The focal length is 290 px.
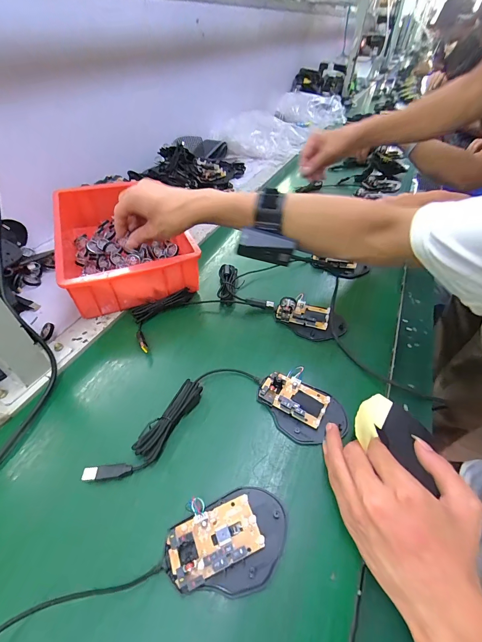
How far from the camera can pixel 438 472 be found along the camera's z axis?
25.4 centimetres

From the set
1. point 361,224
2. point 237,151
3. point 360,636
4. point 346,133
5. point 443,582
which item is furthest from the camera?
point 237,151

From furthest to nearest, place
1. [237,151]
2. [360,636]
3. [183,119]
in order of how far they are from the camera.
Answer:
1. [183,119]
2. [237,151]
3. [360,636]

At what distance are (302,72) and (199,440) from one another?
190.7 centimetres

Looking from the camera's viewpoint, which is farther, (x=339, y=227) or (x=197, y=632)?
(x=339, y=227)

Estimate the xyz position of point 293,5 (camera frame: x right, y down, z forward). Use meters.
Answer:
(0.215, -1.285, 1.199)

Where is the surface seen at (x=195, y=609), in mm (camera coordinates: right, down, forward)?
(-36, 230, 235)

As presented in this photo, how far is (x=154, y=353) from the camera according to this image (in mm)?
432

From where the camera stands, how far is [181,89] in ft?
3.793

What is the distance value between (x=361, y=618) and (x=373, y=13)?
2925 mm

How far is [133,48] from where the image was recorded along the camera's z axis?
2.999 ft

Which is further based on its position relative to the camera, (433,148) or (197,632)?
(433,148)

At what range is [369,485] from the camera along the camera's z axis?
244 mm

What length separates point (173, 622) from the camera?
9.06 inches

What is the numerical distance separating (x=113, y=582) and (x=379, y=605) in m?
0.220

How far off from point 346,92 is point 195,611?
2082 mm

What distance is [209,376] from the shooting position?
1.284ft

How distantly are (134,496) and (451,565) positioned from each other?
0.269m

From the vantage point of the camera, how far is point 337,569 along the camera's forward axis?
0.255m

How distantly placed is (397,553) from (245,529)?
12.3 centimetres

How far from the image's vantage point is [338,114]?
1.297 metres

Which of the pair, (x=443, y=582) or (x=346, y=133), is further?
(x=346, y=133)

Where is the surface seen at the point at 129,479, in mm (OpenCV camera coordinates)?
(-114, 162, 302)
